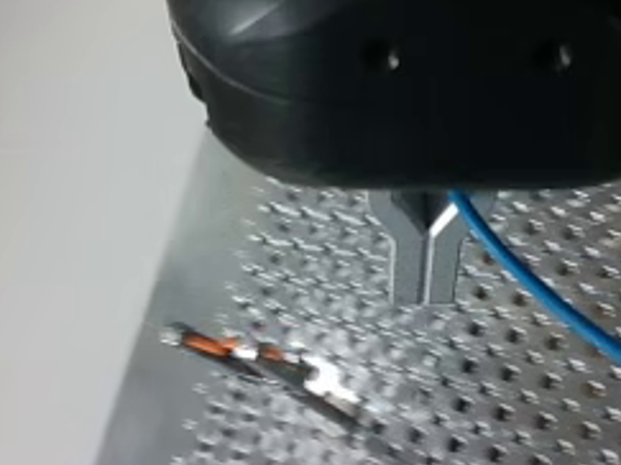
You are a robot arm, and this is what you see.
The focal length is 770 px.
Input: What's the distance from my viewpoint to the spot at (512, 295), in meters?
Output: 0.398 meters
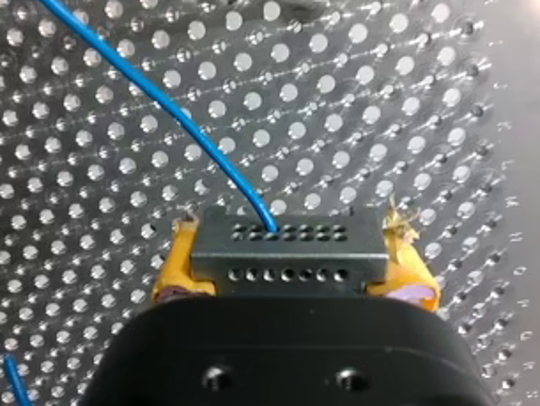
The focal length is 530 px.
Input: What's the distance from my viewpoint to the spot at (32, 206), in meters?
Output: 0.330 meters
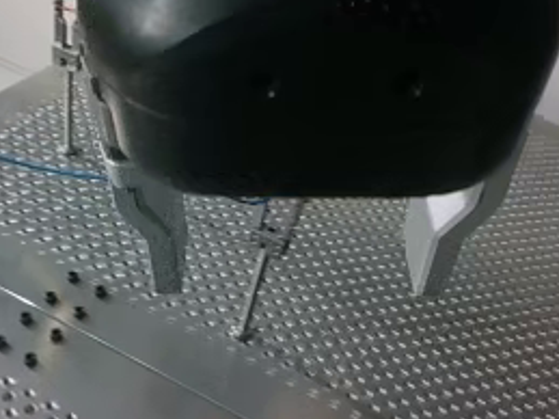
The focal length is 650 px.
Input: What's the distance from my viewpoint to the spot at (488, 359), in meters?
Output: 0.621 meters
